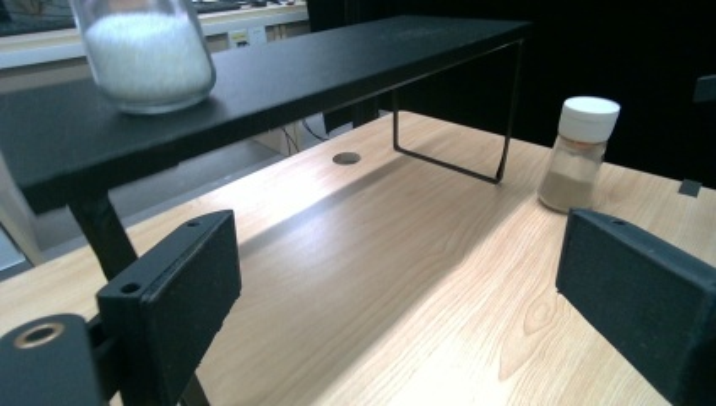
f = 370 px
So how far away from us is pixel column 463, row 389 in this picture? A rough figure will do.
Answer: ~32 centimeters
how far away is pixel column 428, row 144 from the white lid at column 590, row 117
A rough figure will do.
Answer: ~34 centimeters
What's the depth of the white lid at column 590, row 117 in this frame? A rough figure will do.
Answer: ~46 centimeters
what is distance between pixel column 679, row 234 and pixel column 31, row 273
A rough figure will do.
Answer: ~86 centimeters
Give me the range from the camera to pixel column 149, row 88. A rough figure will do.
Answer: ~22 centimeters
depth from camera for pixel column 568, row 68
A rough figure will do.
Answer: ~97 centimeters
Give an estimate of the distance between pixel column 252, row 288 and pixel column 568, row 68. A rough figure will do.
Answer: ~98 centimeters
